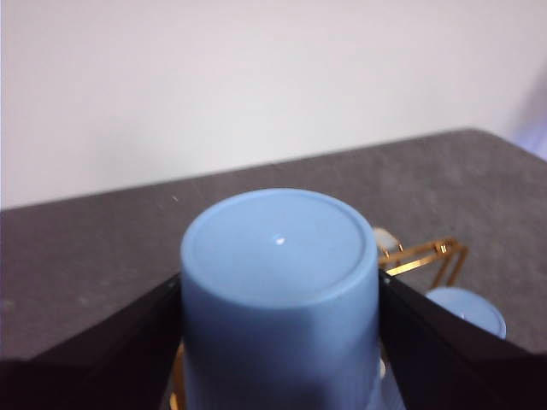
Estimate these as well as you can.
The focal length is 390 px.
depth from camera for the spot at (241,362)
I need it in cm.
9.2 cm
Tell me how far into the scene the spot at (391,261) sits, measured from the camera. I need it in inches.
12.7 in
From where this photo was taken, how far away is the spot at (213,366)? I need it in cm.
9.8 cm
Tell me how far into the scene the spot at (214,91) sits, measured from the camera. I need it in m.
0.609 m
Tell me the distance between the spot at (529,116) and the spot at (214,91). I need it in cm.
82.7 cm
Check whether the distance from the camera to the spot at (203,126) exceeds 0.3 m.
Yep
